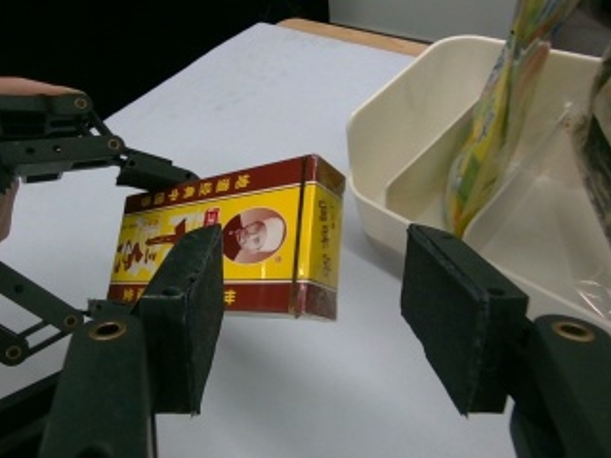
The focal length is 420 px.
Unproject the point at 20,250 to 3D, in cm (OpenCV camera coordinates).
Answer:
(-26.1, 2.0, 36.2)

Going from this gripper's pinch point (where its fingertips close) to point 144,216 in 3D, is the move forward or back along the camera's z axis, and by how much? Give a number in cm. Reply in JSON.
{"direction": "forward", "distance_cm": 9.0}

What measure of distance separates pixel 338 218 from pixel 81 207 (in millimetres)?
328

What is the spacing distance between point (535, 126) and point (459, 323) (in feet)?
0.920

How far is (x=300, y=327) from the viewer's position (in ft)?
0.898

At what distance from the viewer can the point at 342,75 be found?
467mm

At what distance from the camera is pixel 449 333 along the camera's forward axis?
80 mm

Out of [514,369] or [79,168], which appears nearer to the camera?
[514,369]

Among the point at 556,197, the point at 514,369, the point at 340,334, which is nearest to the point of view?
the point at 514,369

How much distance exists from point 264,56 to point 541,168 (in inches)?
14.04

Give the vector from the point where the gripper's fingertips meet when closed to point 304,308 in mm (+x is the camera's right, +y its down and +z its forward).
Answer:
(-2, 20, 24)

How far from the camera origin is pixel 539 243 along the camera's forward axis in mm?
287

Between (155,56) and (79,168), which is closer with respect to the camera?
(79,168)

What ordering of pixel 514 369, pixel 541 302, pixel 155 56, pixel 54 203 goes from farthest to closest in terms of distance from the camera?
pixel 155 56 > pixel 54 203 > pixel 541 302 > pixel 514 369

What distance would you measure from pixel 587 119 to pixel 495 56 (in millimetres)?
83

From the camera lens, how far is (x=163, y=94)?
0.507 meters

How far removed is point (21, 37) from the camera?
1.072 meters

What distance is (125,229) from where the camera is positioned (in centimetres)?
20.9

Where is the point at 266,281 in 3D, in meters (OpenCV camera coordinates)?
(-0.014, 0.019, 0.149)

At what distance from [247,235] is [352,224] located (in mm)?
175

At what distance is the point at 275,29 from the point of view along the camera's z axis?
572 mm

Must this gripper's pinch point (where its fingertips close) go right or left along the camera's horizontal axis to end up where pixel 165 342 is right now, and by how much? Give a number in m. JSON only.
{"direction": "left", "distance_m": 0.025}

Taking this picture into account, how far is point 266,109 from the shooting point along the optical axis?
0.448 metres

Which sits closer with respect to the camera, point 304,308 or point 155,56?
point 304,308

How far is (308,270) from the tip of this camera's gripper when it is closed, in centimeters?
2.8

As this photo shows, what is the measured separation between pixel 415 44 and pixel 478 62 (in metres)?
0.244

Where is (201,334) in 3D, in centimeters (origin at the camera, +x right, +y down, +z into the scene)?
(-1.9, 2.0, 7.5)
